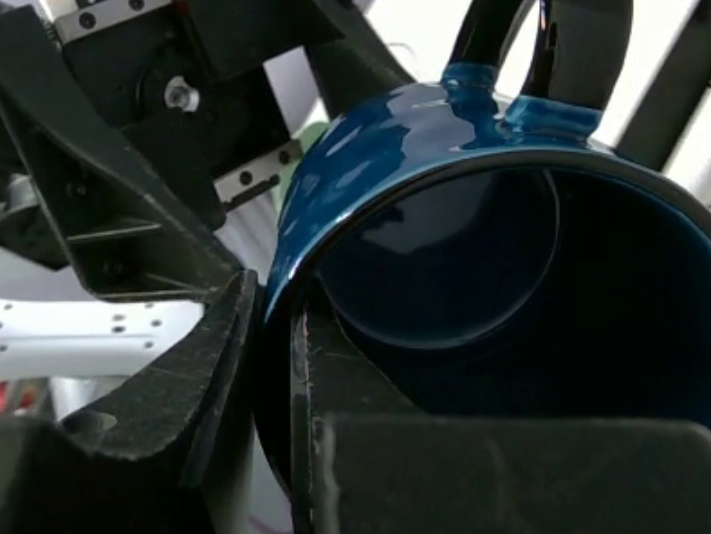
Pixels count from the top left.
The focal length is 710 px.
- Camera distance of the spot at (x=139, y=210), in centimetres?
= 21.3
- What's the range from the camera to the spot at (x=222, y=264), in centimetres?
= 19.5
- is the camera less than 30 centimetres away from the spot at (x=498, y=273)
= Yes.
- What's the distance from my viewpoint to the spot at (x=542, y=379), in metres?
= 0.185
